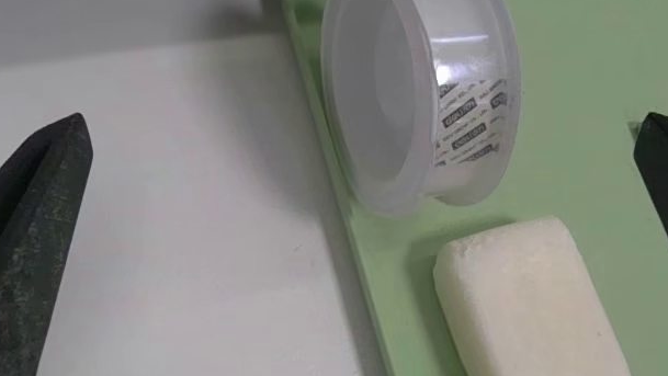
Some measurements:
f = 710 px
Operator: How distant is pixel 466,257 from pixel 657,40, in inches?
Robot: 7.8 in
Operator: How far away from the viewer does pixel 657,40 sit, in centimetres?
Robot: 39.9 cm
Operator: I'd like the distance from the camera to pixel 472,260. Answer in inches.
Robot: 11.5 in
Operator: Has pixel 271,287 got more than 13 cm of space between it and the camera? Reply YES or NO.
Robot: YES
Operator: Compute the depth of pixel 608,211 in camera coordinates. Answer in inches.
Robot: 13.8 in
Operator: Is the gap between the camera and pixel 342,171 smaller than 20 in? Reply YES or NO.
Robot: YES
